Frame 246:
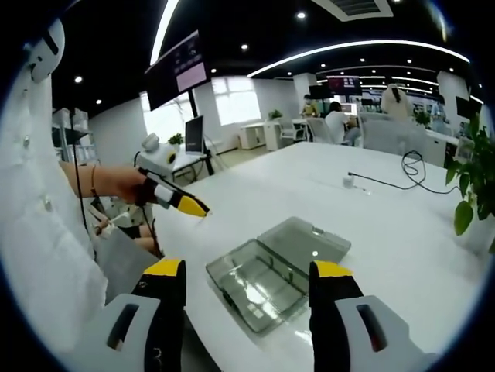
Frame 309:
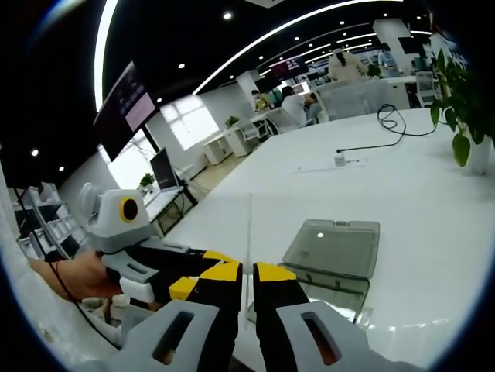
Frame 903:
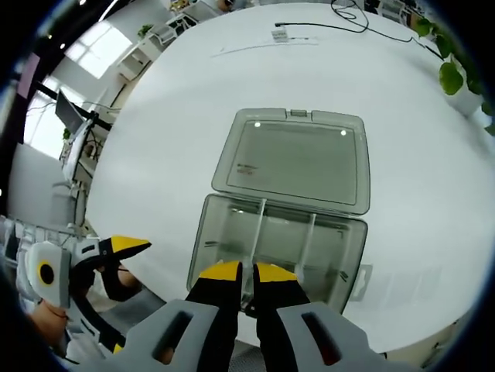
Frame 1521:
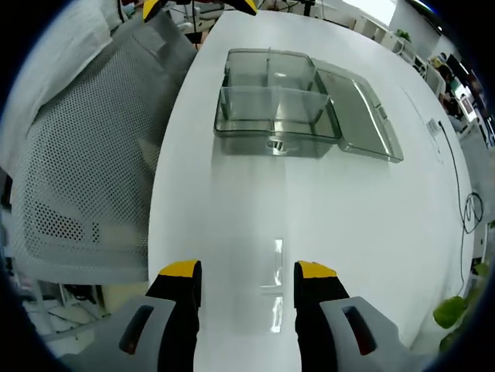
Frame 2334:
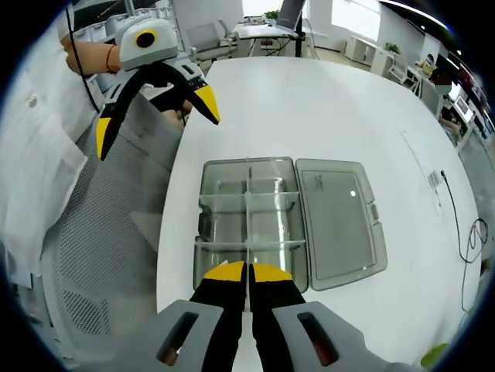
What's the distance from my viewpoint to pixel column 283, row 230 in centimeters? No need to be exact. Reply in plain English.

The camera is 21 cm from pixel column 283, row 230.

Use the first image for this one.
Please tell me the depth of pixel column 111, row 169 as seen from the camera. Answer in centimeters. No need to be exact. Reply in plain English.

Roughly 25 cm from the viewpoint.

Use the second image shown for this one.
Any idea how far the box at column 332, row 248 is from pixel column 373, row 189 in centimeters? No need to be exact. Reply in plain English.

That's roughly 21 cm.

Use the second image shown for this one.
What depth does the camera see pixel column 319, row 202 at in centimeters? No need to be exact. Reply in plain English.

41 cm.

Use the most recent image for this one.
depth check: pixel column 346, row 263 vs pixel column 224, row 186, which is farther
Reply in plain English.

It's pixel column 224, row 186.

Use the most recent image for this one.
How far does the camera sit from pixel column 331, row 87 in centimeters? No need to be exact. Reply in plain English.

38 cm or so.

